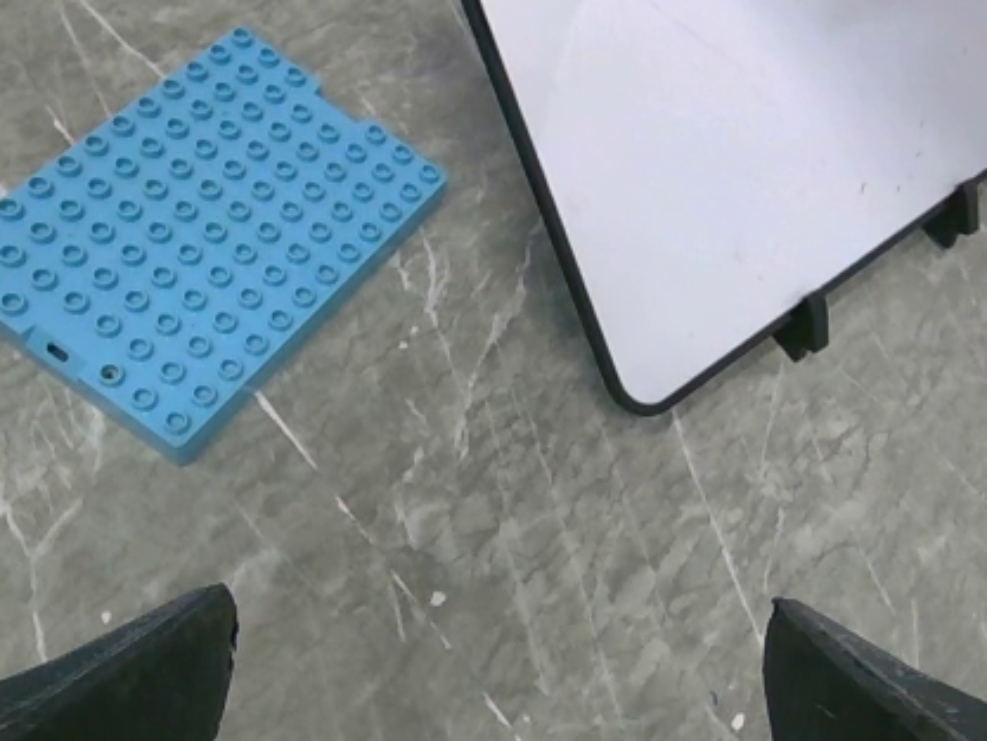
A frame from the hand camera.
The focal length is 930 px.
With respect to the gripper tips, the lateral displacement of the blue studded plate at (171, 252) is 152 millimeters left.
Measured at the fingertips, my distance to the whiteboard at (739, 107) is 358 millimeters.
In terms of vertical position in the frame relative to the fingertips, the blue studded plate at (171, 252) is further up.
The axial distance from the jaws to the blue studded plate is 249 millimeters.
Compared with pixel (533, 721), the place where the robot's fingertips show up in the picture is higher.
